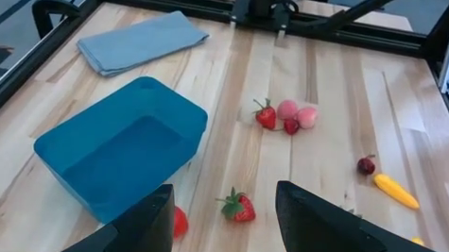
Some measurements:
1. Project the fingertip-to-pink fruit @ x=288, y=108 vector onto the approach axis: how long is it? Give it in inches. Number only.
14.8
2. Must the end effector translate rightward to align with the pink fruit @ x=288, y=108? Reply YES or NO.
YES
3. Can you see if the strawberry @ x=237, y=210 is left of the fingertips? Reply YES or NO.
NO
